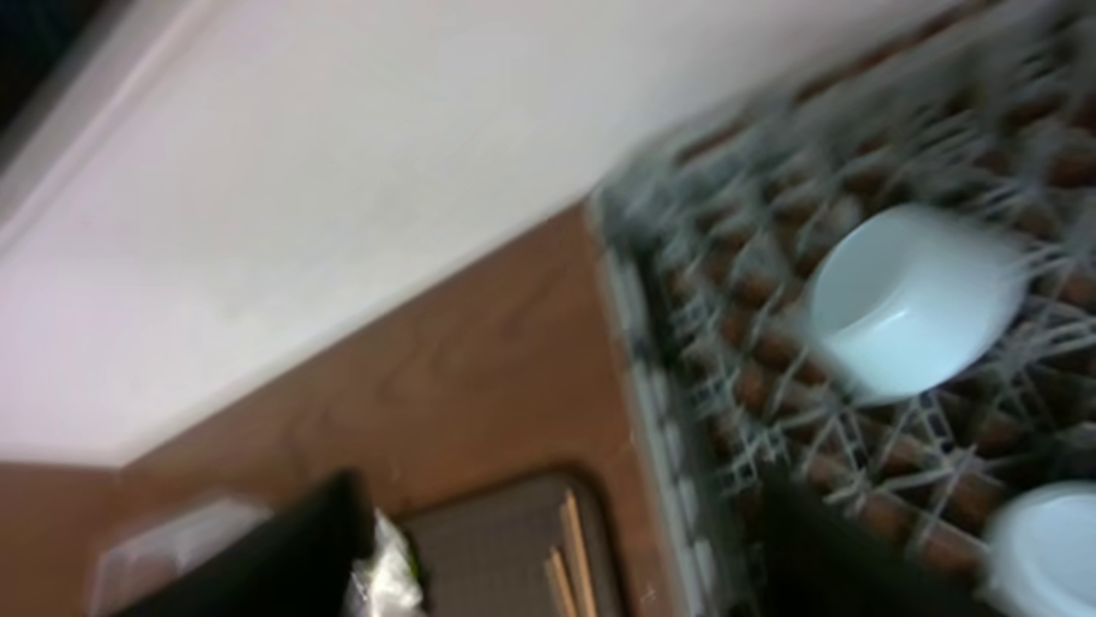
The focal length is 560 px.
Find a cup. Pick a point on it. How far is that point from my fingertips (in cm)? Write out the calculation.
Where the fingertips would meet: at (541, 510), depth ≈ 9.5 cm
Cup: at (915, 288), depth ≈ 29.6 cm
Ahead = object depth − fingertip depth = 29.6 − 9.5 = 20.1 cm
Right of the fingertips ≈ 20.0 cm
Down from the fingertips ≈ -4.4 cm
Straight-line distance = √(ahead² + right² + down²) = √(20.1² + 20.0² + (-4.4)²) = 28.7 cm
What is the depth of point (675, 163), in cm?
45.7
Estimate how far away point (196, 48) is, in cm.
38.0
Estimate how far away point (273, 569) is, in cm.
6.5
